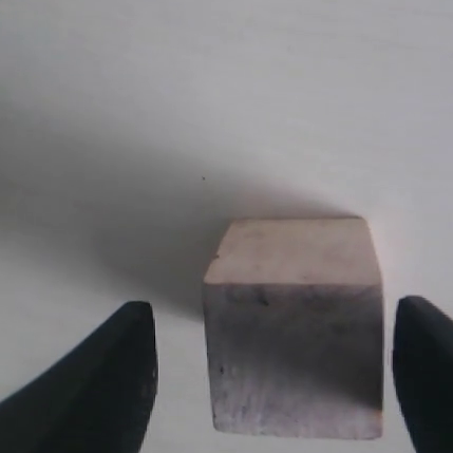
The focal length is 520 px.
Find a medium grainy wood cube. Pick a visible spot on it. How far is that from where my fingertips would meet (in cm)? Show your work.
Where the fingertips would meet: at (275, 338), depth ≈ 12.0 cm
Medium grainy wood cube: at (295, 293), depth ≈ 11.0 cm
Forward = object depth - fingertip depth = 11.0 - 12.0 = -1.0 cm
Right of the fingertips ≈ 0.4 cm
Down from the fingertips ≈ -1.2 cm
Total distance = √(forward² + right² + down²) = √((-1.0)² + 0.4² + (-1.2)²) = 1.6 cm
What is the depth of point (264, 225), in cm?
14.4
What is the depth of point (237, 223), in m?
0.148
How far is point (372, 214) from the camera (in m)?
0.147
